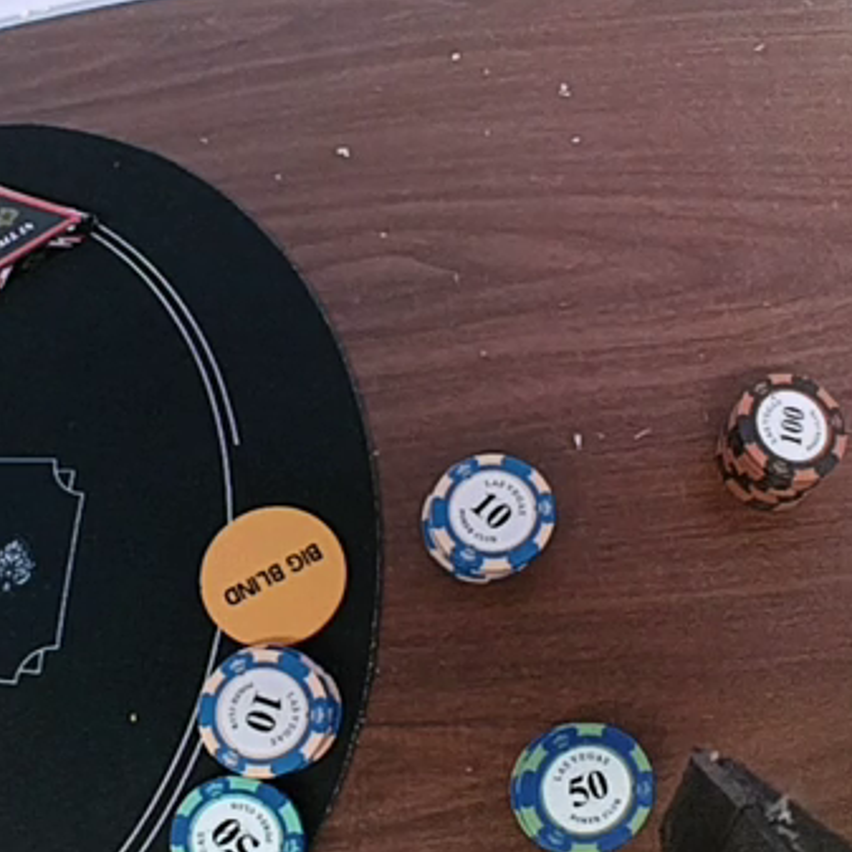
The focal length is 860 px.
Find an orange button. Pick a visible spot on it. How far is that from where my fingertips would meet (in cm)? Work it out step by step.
Where the fingertips would meet: pixel (324, 826), depth ≈ 9.2 cm
Orange button: pixel (274, 570), depth ≈ 27.5 cm
Ahead = object depth - fingertip depth = 27.5 - 9.2 = 18.3 cm
Right of the fingertips ≈ -1.3 cm
Down from the fingertips ≈ 1.2 cm
Distance = sqrt(ahead^2 + right^2 + down^2) = sqrt(18.3^2 + (-1.3)^2 + 1.2^2) = 18.4 cm
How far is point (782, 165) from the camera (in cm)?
34.4
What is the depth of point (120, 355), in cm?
33.6
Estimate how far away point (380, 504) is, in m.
0.290
